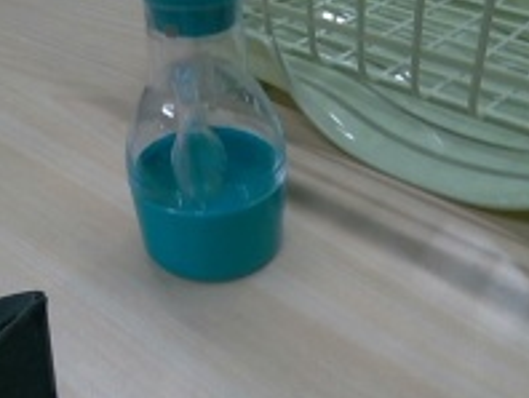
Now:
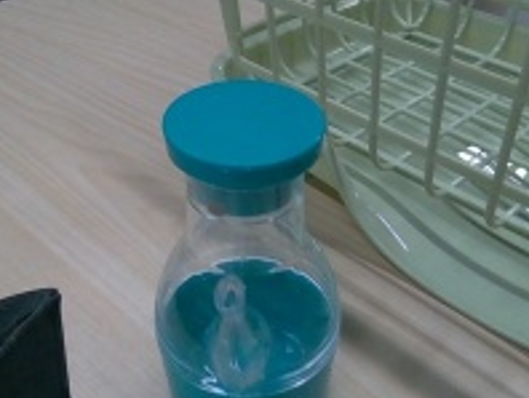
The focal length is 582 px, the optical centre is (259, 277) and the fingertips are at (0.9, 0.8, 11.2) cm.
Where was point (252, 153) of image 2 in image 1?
out of view
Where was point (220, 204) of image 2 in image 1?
[174, 26]
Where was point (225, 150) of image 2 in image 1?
out of view
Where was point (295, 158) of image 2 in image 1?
out of view
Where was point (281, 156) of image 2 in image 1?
out of view
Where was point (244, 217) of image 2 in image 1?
[194, 37]
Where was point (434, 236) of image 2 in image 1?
[375, 125]
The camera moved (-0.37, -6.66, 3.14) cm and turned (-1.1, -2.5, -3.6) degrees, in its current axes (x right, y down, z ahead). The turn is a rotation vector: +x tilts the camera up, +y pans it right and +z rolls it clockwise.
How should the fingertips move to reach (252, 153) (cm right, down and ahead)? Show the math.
In image 1: out of view, so can't triangulate
Depth ≈ 14.1 cm
Right of the camera = (x - centre x) × depth / focal length = (252 - 259) × 14.1 / 582 = -0.2 cm
Down from the camera = (y - centre y) × depth / focal length = (153 - 277) × 14.1 / 582 = -3.0 cm
From the fingertips = (right, down, depth) - fingertips = (-0.2, -3.0, 14.1) - (0.9, 0.8, 11.2) = (-1.1, -3.8, 2.9) cm
Would closing now pinch that exact spot? no
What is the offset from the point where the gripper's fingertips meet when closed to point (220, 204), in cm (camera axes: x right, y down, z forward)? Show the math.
In image 1: (174, 26)
Lens distortion: small
With the camera's turn undone = (174, 26) rotated by (1.1, 2.5, 3.6) degrees = (215, 10)
Disparity in y = 10 - 204 = -194 px
Pixels from centre = 10 - 277 = -267 px
Depth = (focal length × move down - pixels from centre × move ahead) / disparity = (582 × (-6.66) - (-267) × 3.14) / (-194) = (-3876.12 - (-838.38)) / (-194) = -3037.74 / (-194) = 15.7 cm
Right of the camera = (x - centre x) × depth / focal length = (220 - 259) × 15.7 / 582 = -1.1 cm
Down from the camera = (y - centre y) × depth / focal length = (204 - 277) × 15.7 / 582 = -2.0 cm
From the fingertips = (right, down, depth) - fingertips = (-1.1, -2.0, 15.7) - (0.9, 0.8, 11.2) = (-2.0, -2.8, 4.5) cm
Would closing now pinch that exact spot? no
